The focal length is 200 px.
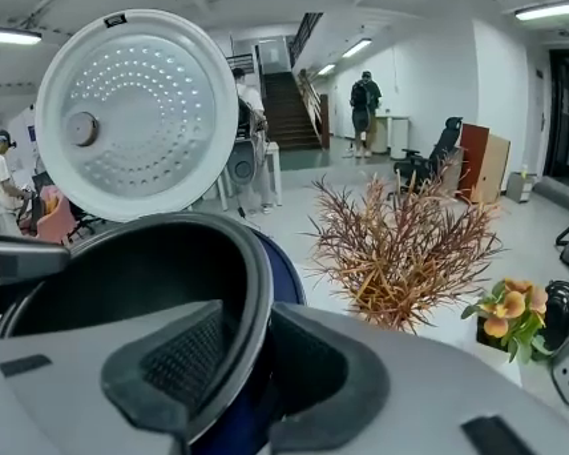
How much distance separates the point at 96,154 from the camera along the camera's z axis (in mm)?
169

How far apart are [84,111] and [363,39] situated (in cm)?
472.0

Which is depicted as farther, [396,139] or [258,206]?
[396,139]

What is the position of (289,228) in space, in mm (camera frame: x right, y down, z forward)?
(48, 7, 2054)

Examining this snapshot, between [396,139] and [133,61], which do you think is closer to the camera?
[133,61]

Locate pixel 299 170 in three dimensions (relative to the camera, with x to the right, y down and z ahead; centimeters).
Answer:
(24.5, -85.6, 298.4)

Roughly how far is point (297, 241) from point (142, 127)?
5.640 ft

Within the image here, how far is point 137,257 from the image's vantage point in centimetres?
15.3

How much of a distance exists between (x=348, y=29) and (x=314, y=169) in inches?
120.79

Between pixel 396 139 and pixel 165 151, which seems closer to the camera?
pixel 165 151

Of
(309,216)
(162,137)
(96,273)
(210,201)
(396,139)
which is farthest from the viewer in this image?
(396,139)

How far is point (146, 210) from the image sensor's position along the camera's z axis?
211 mm

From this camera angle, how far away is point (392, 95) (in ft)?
10.604

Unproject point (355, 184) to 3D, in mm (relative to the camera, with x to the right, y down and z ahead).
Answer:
(1153, -674, 3145)

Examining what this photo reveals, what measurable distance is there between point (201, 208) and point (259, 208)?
2.957ft

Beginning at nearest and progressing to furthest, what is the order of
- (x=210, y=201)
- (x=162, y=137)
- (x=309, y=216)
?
1. (x=162, y=137)
2. (x=309, y=216)
3. (x=210, y=201)

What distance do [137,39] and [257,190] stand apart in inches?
83.45

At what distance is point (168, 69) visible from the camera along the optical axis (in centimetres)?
16.4

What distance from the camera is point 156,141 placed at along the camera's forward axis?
195 millimetres

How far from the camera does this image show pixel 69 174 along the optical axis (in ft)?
0.515

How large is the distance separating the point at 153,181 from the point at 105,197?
0.225 feet

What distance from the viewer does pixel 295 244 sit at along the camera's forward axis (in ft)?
5.956

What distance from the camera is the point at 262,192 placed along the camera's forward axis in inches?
88.77
